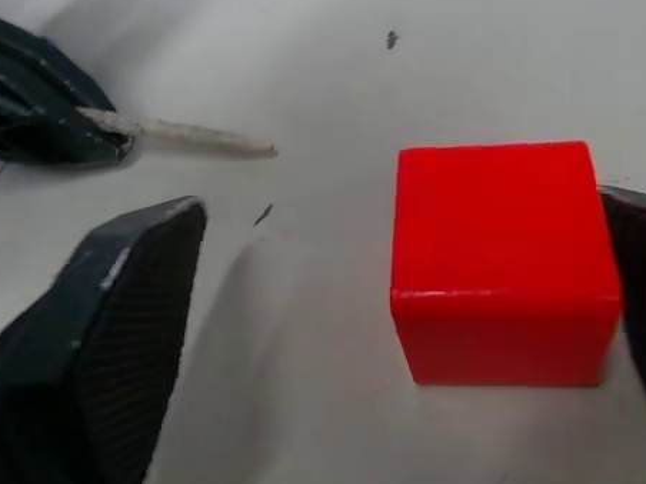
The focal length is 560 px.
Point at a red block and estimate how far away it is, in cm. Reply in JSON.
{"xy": [502, 260], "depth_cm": 7.7}
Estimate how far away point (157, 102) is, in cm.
14.8
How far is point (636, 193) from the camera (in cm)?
9.0
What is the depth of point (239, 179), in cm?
12.9
